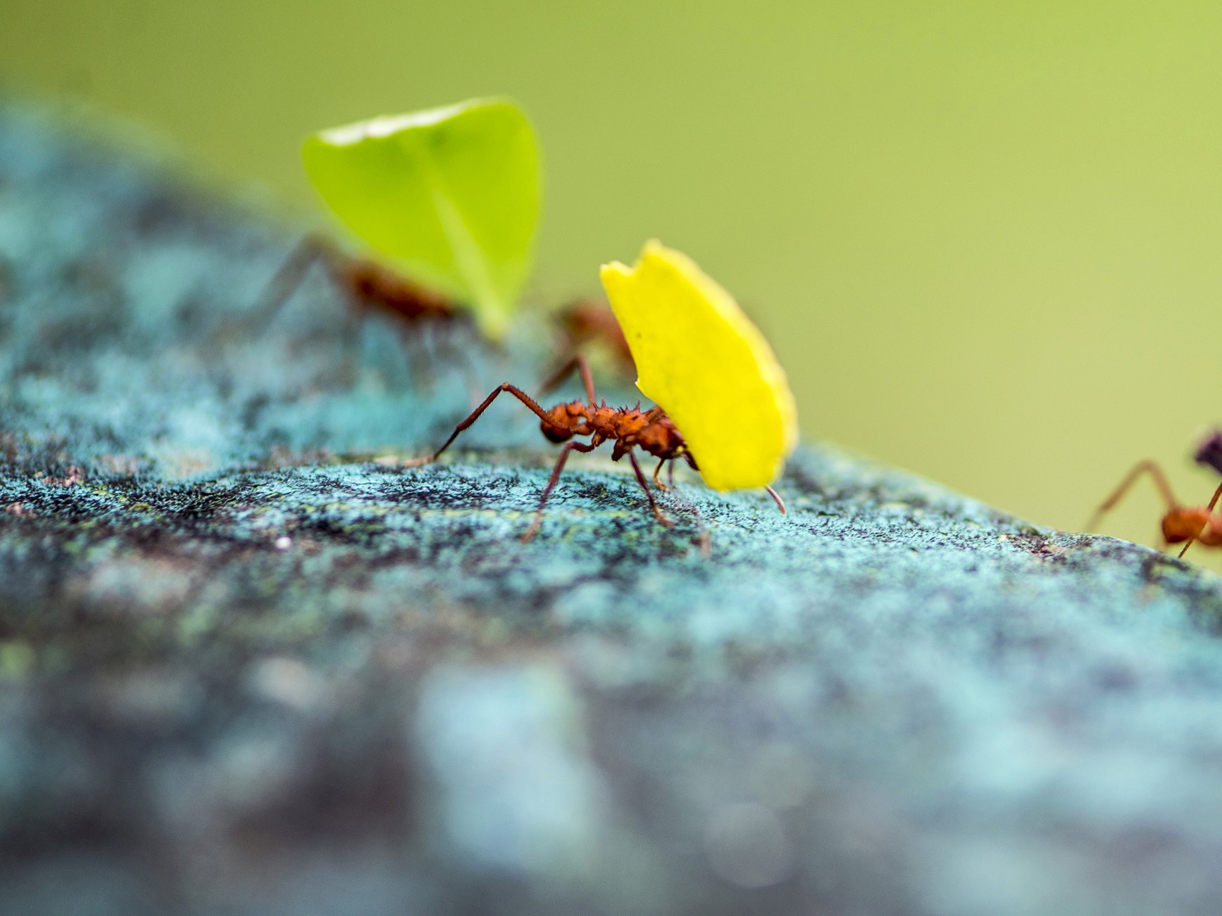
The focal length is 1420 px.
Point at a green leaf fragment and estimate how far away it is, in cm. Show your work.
Position in the image: (441, 198)
Edges: (331, 128), (532, 260)
Span in the image = sqrt((532 - 331)^2 + (260 - 128)^2) = 240 px
Real span ≈ 1.2 cm
Distance = focal length * real span / span in the image = 1420 * 1.2 / 240 = 7.1 cm
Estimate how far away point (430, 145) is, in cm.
6.8
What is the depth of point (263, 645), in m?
0.04
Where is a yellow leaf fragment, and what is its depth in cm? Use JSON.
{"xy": [705, 367], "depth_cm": 5.2}
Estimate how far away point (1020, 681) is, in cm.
4.5
